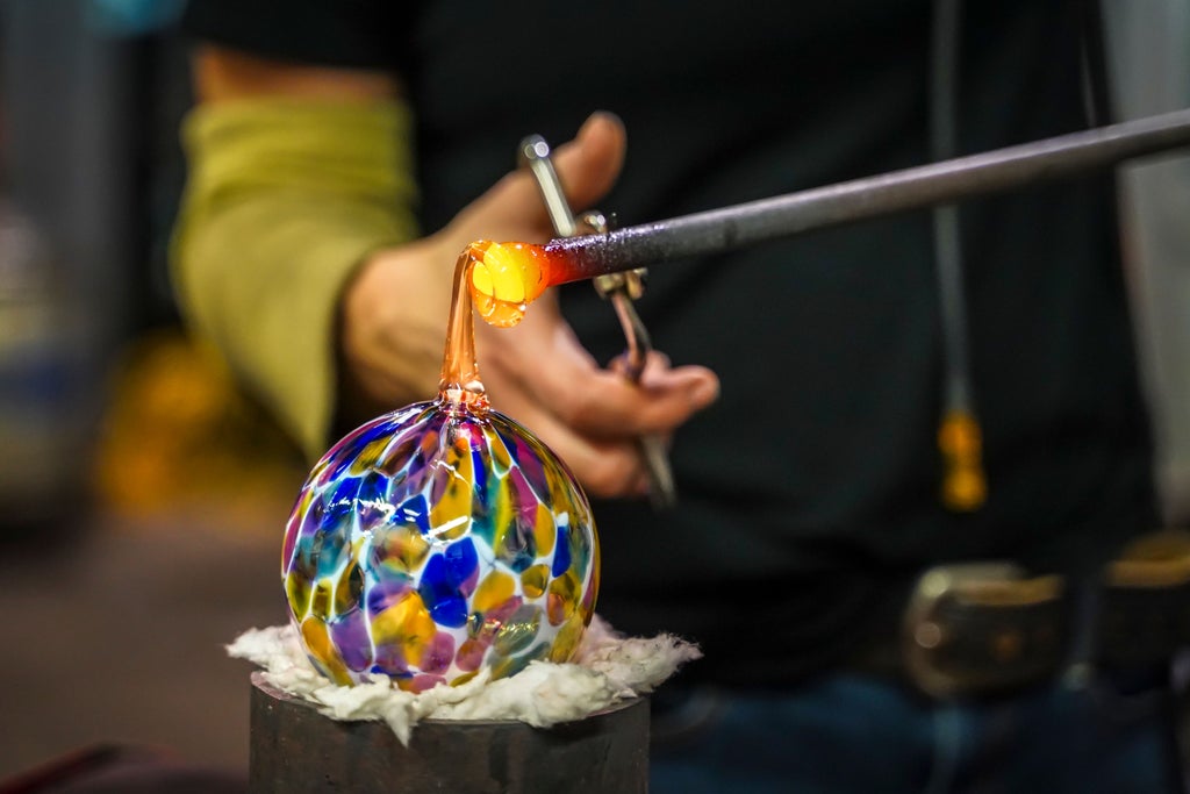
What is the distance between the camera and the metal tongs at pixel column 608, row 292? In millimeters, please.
788
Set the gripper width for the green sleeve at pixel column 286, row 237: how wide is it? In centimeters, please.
12.3
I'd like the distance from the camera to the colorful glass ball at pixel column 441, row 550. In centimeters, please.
68.7
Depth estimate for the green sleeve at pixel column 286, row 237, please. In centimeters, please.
104.6
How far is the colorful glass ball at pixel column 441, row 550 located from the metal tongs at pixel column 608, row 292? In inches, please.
5.8
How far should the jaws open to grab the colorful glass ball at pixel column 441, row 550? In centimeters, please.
10.7
